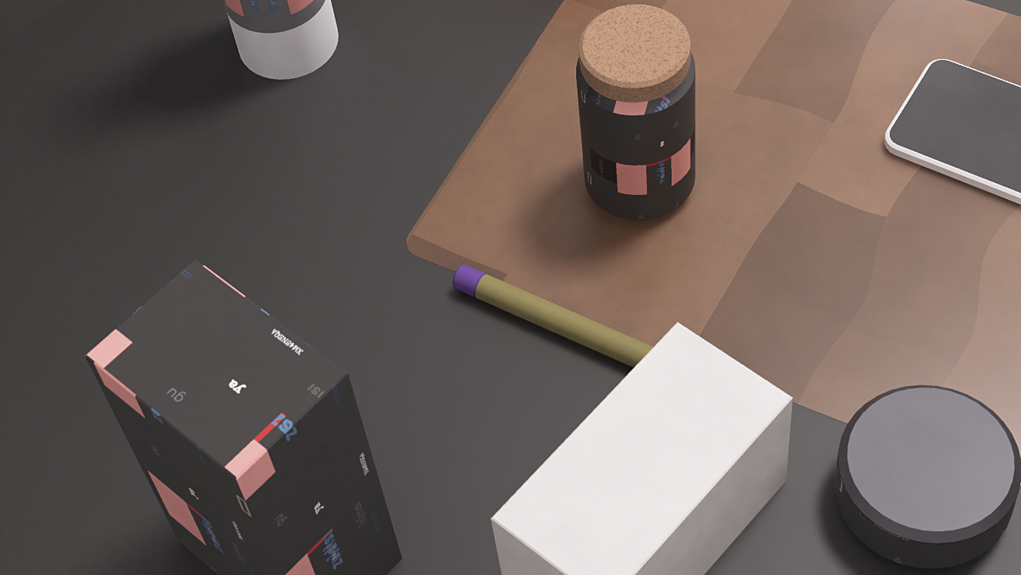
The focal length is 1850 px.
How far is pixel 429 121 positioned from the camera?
1056 millimetres

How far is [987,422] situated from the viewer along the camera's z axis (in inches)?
34.51

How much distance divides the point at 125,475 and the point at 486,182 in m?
0.254

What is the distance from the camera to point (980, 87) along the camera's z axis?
1026mm

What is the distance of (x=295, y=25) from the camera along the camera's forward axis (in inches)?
41.35

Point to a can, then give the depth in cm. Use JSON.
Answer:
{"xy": [927, 476], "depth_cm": 86.3}

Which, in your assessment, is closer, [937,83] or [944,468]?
[944,468]

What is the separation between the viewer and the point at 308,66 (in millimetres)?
1080

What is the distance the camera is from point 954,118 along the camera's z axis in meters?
1.015

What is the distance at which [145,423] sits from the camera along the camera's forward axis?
783 millimetres

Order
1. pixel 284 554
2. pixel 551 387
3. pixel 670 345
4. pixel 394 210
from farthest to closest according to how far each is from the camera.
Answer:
pixel 394 210 > pixel 551 387 > pixel 670 345 > pixel 284 554

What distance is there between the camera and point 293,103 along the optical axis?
1072 mm

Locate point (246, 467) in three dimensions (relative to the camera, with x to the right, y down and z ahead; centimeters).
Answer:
(-10.5, 7.2, 73.8)

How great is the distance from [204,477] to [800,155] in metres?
0.408

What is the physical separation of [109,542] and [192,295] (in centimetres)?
19.1

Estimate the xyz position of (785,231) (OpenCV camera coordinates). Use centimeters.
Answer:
(14.8, -3.0, 99.2)

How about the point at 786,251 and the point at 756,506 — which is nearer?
the point at 756,506

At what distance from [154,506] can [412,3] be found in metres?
0.355

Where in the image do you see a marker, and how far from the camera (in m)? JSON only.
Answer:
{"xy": [550, 316], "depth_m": 0.958}
